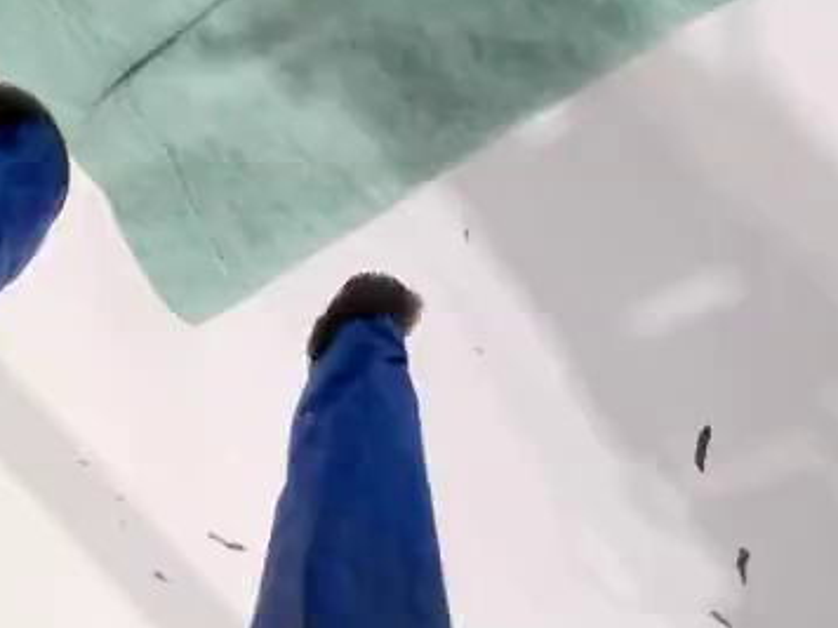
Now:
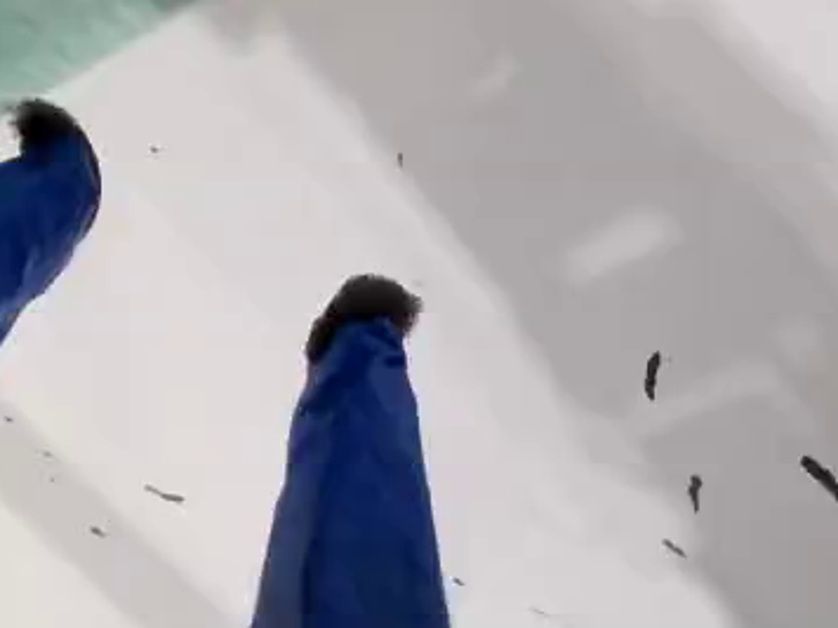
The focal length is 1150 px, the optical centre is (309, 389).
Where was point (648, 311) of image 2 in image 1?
[701, 383]
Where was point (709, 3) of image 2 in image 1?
[766, 96]
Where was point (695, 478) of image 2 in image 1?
[743, 551]
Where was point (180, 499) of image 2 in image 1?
[241, 549]
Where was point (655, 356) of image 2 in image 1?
[706, 430]
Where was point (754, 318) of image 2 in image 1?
[804, 394]
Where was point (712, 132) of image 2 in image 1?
[766, 216]
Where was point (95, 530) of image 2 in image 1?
[158, 575]
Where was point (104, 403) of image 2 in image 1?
[176, 450]
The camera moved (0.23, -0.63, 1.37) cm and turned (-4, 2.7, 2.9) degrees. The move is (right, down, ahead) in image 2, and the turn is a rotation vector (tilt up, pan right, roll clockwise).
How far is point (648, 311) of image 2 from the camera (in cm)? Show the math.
Match in image 1: (701, 383)
Lens distortion: small
Without the rotation = (701, 383) rotated by (4, -2.7, -2.9) degrees = (640, 285)
Disparity in y = 285 - 311 = -26 px
Pixels from centre = 285 - 389 = -104 px
Depth = (focal length × move down - pixels from centre × move ahead) / disparity = (1150 × (-0.63) - (-104) × 1.37) / (-26) = (-724.5 - (-142.48)) / (-26) = -582.02 / (-26) = 22.4 cm
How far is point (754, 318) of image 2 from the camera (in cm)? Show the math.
Match in image 1: (804, 394)
Lens distortion: small
Without the rotation = (804, 394) rotated by (4, -2.7, -2.9) degrees = (740, 291)
Disparity in y = 291 - 318 = -27 px
Pixels from centre = 291 - 389 = -98 px
Depth = (focal length × move down - pixels from centre × move ahead) / disparity = (1150 × (-0.63) - (-98) × 1.37) / (-27) = (-724.5 - (-134.26)) / (-27) = -590.24 / (-27) = 21.9 cm
